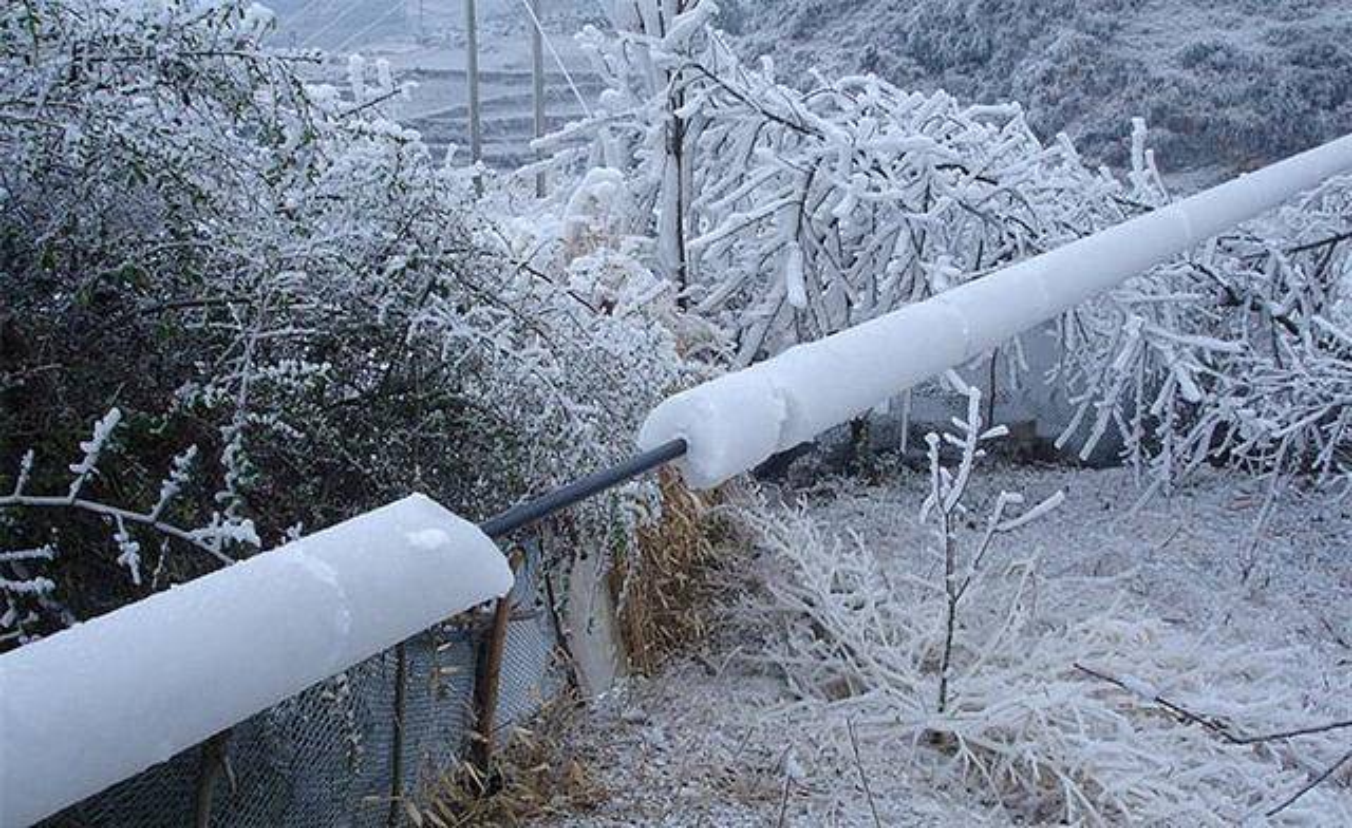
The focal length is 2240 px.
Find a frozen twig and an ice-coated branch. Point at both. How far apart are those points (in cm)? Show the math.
Frozen twig: at (1211, 721), depth ≈ 380.7 cm
Ice-coated branch: at (91, 450), depth ≈ 257.0 cm
Offset across the image ≈ 164.8 cm
Depth offset = 380.7 − 257.0 = 123.7 cm
Distance = √(offset across the image² + depth offset²) = √(164.8² + 123.7²) = 206.1 cm
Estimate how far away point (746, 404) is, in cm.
258.6
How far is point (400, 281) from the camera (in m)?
3.41
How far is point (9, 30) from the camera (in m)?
3.11
